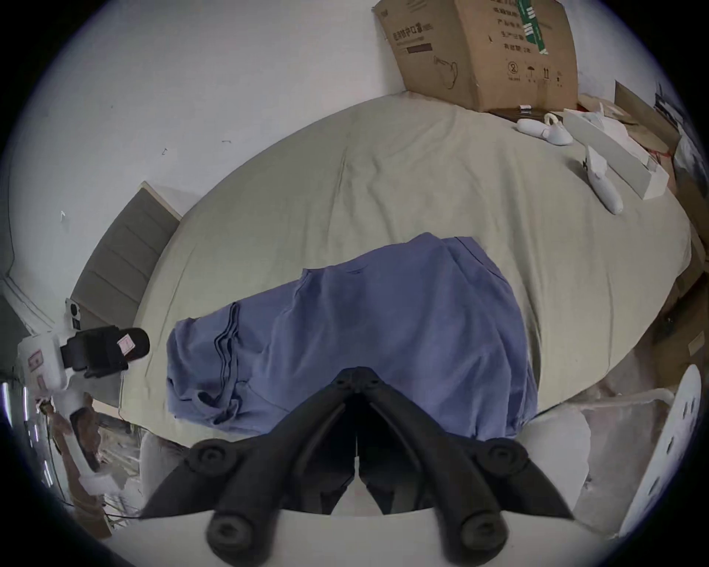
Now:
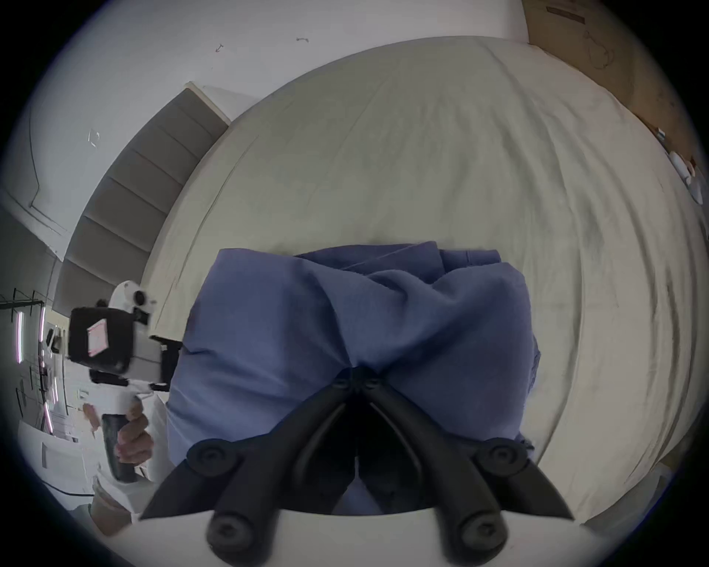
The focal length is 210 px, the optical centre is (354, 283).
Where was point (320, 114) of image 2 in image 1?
[232, 224]
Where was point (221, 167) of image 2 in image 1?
[177, 264]
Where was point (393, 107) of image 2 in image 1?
[264, 217]
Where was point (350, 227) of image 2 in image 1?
[235, 297]
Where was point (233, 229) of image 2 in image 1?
[188, 308]
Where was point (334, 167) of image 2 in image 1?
[232, 265]
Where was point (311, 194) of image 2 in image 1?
[222, 283]
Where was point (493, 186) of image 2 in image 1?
[289, 259]
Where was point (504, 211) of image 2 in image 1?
[289, 271]
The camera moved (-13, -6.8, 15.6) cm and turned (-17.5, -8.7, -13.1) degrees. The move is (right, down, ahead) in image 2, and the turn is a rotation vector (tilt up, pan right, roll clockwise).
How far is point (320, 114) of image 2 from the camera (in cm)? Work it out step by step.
Same point in image 1: (232, 224)
Lens distortion: too large to triangulate
Depth by eye ~ 26.9 cm
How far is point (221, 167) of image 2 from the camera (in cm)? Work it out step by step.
Same point in image 1: (177, 264)
Lens distortion: too large to triangulate
Depth by eye ~ 39.6 cm
